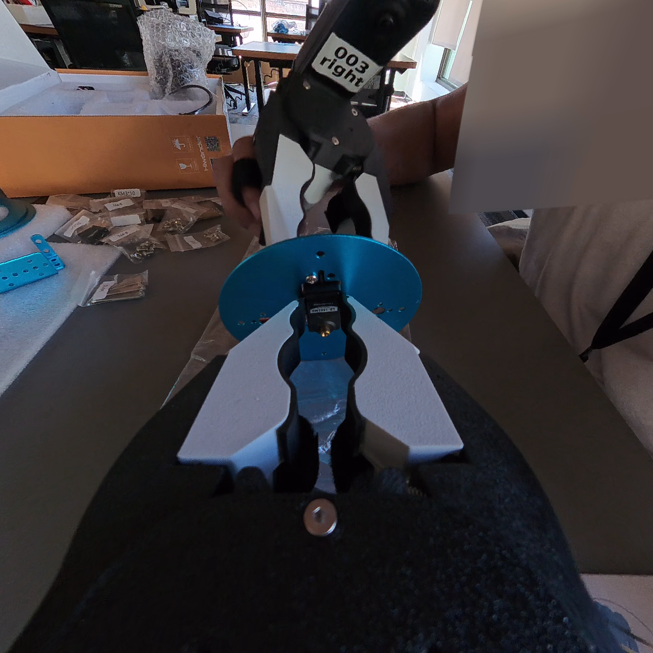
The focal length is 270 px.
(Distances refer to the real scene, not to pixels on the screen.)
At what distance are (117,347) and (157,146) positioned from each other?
285 millimetres

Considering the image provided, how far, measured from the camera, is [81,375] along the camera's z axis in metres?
0.197

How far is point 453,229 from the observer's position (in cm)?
37.6

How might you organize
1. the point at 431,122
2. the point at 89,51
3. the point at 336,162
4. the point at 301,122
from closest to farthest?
the point at 301,122, the point at 336,162, the point at 431,122, the point at 89,51

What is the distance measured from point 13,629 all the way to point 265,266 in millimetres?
190

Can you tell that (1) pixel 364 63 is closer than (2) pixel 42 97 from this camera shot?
Yes

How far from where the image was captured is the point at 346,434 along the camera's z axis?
0.180 m

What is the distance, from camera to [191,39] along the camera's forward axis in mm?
486

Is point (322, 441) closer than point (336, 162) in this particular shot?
Yes

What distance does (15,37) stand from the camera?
453 mm

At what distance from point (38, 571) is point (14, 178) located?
17.26 inches

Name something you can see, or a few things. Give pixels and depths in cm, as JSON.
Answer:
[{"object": "orange box", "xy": [106, 152], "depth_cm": 34.0}, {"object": "blue round plate", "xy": [275, 279], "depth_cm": 13.4}, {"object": "dark table", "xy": [106, 353], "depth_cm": 20.9}, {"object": "small black servo", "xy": [320, 311], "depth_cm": 13.5}]

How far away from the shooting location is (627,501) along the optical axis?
0.549ft

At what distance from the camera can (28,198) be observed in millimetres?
356

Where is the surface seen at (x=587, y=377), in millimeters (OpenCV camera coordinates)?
(216, 42, 227)

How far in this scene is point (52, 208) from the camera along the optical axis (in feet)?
1.007

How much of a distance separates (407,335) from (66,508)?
246mm

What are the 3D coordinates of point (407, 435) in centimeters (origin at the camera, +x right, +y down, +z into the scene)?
(2.0, 2.7, 6.8)
